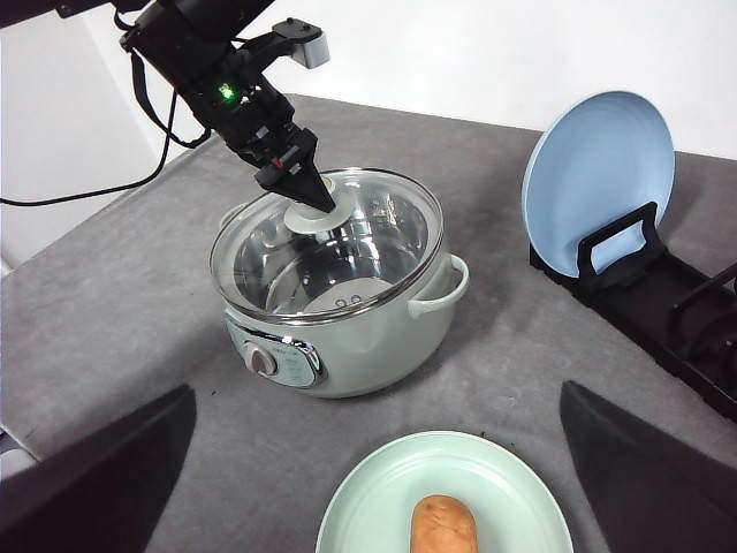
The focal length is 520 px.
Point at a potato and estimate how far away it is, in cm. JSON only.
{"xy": [443, 524], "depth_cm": 39.6}
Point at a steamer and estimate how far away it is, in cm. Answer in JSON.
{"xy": [347, 334], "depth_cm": 46.2}
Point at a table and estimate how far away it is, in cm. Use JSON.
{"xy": [151, 300], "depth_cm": 72.1}
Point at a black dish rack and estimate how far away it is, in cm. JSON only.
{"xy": [679, 312], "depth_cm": 48.2}
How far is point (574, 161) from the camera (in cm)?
56.1
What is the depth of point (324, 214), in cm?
49.6
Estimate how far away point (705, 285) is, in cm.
48.4
